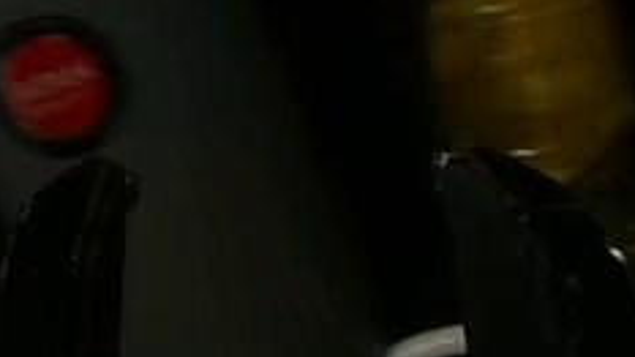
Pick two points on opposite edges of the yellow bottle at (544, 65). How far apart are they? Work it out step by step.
True size: about 7.1 cm
Opposite edges: (437, 95), (619, 45)
Size in pixels = sqrt((619 - 437)^2 + (95 - 45)^2) = 189 px
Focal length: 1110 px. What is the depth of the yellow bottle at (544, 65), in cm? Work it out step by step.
Depth = focal length * true size / size in pixels = 1110 * 7.1 / 189 = 41.7 cm
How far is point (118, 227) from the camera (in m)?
0.095
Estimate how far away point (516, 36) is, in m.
0.432
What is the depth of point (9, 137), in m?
0.358
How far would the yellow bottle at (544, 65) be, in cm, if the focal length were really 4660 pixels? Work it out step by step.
Depth = focal length * true size / size in pixels = 4660 * 7.1 / 189 = 175.1 cm
